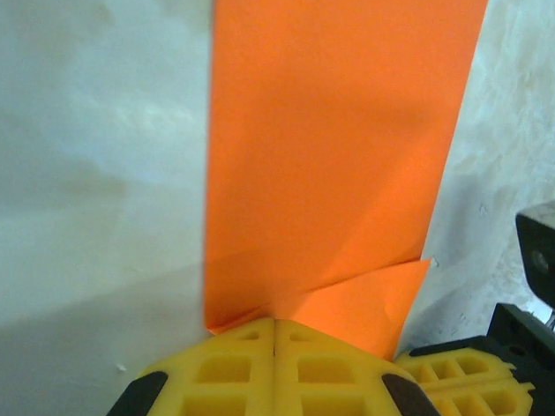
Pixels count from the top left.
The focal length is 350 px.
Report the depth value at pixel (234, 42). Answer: The picture puts pixel (234, 42) at a depth of 6.5 centimeters.
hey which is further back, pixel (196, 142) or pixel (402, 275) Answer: Depth comparison of pixel (196, 142) and pixel (402, 275): the farther is pixel (402, 275).
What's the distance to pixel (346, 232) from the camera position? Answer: From the lens, pixel (346, 232) is about 10.6 centimeters away.
